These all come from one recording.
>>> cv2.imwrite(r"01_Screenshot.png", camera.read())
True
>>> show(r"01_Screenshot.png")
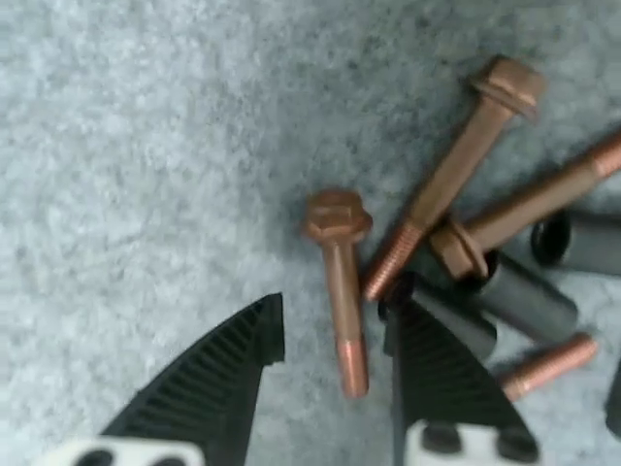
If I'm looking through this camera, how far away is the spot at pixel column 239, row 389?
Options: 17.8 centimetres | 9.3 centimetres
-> 9.3 centimetres
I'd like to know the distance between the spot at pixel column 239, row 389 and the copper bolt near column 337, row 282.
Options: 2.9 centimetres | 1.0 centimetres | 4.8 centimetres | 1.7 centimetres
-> 4.8 centimetres
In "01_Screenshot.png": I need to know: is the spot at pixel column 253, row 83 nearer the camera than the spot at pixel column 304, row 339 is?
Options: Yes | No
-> Yes
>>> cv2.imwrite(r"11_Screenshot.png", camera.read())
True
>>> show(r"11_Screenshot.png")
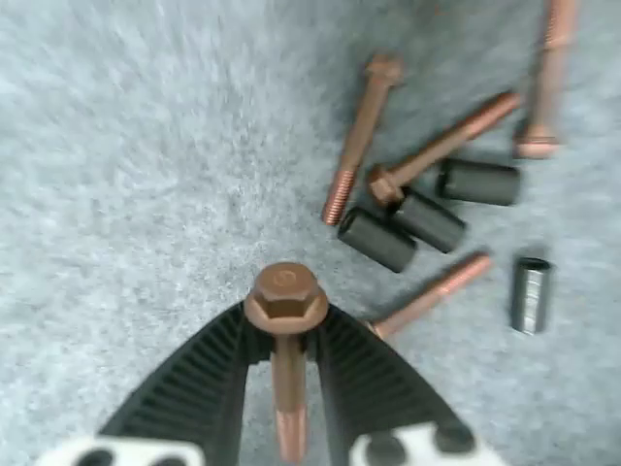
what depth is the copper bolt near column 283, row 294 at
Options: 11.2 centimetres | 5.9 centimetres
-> 11.2 centimetres
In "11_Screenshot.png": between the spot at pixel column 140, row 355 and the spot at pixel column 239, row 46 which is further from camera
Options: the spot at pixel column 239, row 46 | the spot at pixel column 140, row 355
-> the spot at pixel column 140, row 355
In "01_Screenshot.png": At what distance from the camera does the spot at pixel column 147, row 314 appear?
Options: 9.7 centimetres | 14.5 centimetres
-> 14.5 centimetres
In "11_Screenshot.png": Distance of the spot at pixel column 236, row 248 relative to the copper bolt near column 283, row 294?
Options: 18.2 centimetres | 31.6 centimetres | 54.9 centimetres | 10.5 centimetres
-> 10.5 centimetres
